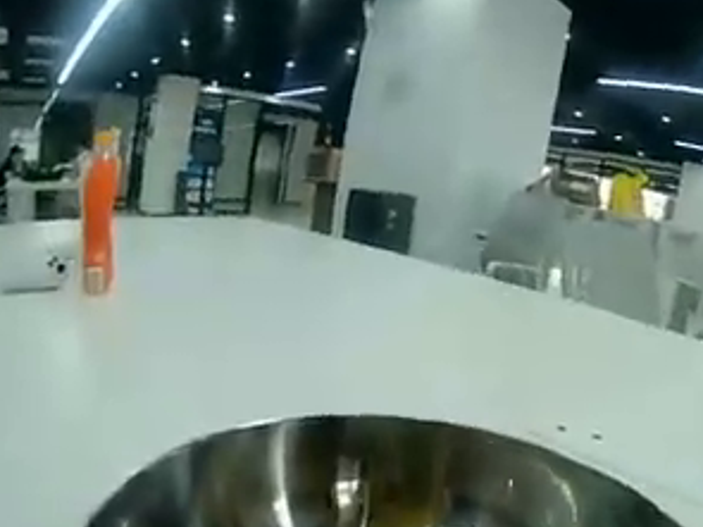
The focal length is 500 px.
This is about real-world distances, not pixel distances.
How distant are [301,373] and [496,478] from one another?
13.37 inches

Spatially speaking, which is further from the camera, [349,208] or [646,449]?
[349,208]

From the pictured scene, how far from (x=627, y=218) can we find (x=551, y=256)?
1.333 feet

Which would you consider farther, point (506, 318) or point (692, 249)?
point (692, 249)

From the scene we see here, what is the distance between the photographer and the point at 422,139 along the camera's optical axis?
10.201 feet

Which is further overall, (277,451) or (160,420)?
(160,420)

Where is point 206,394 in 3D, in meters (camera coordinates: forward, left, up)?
(0.435, 0.137, -0.112)

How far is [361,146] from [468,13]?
1173 mm

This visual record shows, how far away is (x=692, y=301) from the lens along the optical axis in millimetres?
1904

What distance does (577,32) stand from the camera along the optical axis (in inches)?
157.93

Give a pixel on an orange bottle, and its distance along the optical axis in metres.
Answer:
(98, 220), 0.690 metres

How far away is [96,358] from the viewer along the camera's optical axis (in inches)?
18.97

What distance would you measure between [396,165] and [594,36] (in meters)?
2.54

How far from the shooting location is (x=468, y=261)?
2966mm

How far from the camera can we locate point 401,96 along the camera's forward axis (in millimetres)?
3256

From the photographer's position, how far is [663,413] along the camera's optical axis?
451mm

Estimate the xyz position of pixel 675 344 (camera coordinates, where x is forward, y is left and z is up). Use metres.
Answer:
(0.752, -0.572, -0.137)

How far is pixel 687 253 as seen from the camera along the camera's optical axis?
1.91 metres
